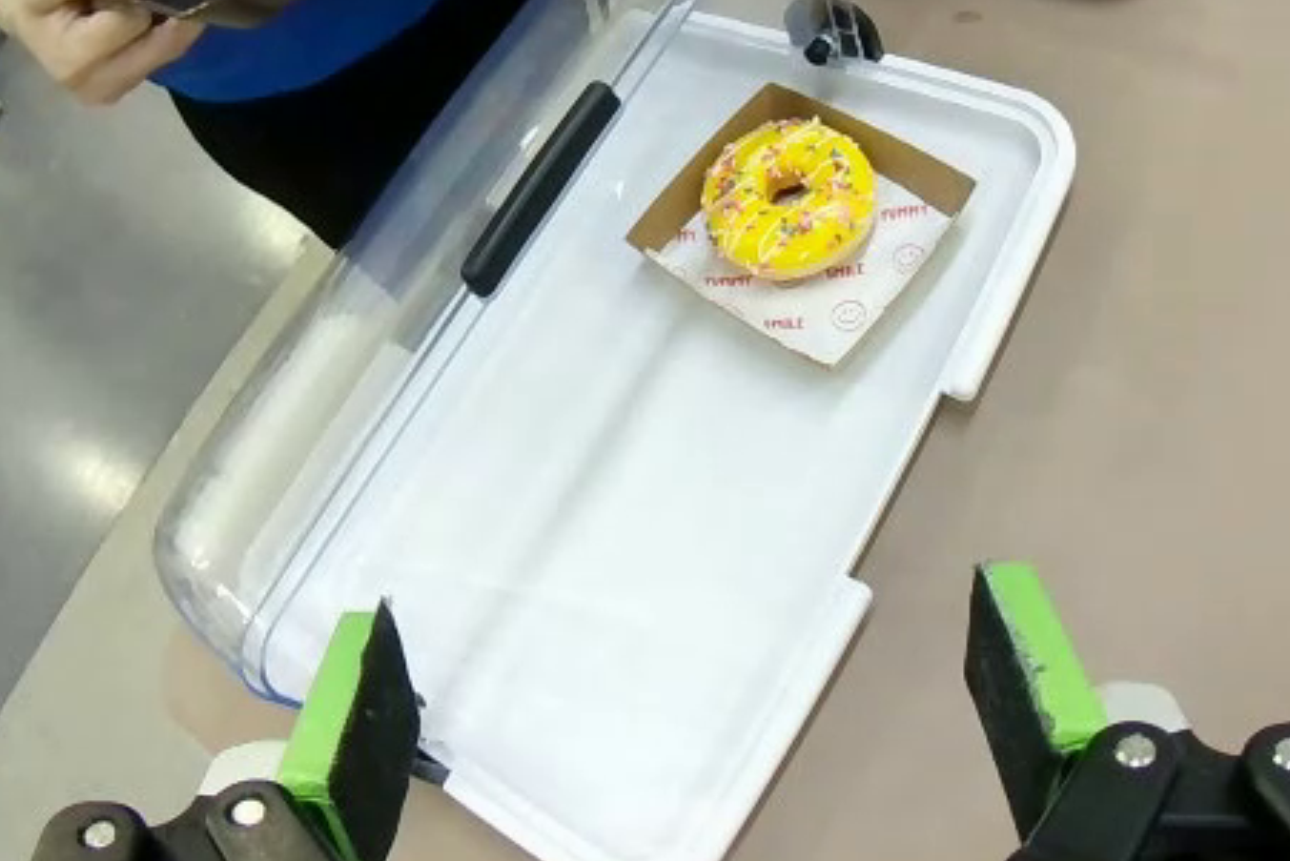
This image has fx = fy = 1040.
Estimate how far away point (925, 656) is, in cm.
43.6
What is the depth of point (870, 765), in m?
0.419
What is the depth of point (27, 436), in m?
1.976
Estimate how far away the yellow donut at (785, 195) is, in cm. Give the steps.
Physical size ≈ 9.2 cm
Opposite edges: (702, 200), (873, 200)
Size in pixels = 873 − 702 = 171 px
Distance from the camera = focal length × physical size ÷ size in pixels = 1040 × 9.2 ÷ 171 = 56.0 cm
